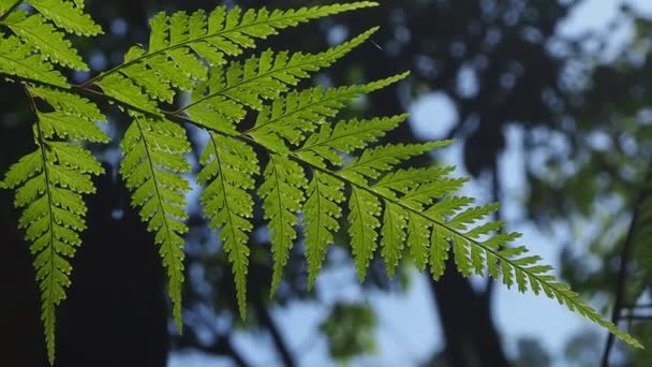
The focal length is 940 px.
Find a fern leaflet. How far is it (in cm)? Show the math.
Position in the image: (161, 191)
Edge pixels: (146, 118), (180, 328)
Apparent span = sqrt((180 - 146)**2 + (328 - 118)**2) = 213 px
True span ~ 10.5 cm
Distance from the camera = focal length * true span / apparent span = 940 * 10.5 / 213 = 46.3 cm
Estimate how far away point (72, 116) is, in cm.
45.5
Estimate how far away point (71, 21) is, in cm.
44.5
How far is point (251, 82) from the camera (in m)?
0.459
